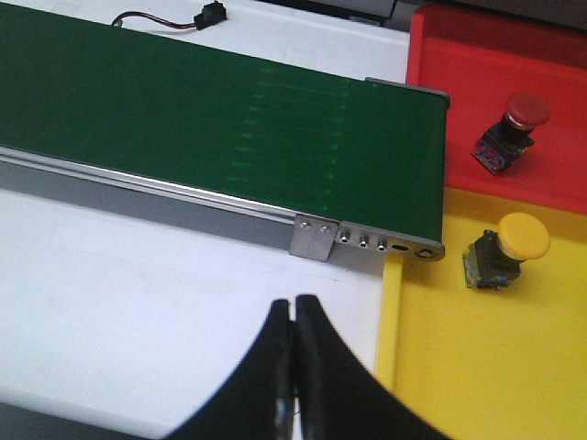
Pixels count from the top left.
How far back from the lens is point column 556, row 400 (centimeters)?
34.8
Estimate how far from the lens point column 585, row 313 is. Use centimeters.
38.7
camera distance: point column 484, row 148 less than point column 415, row 148? (Y/N)
N
What is the depth value of point column 485, row 165 (centimeters)?
45.1
How far off is point column 489, row 60 from whoever took this picture (centimeters)?
54.0
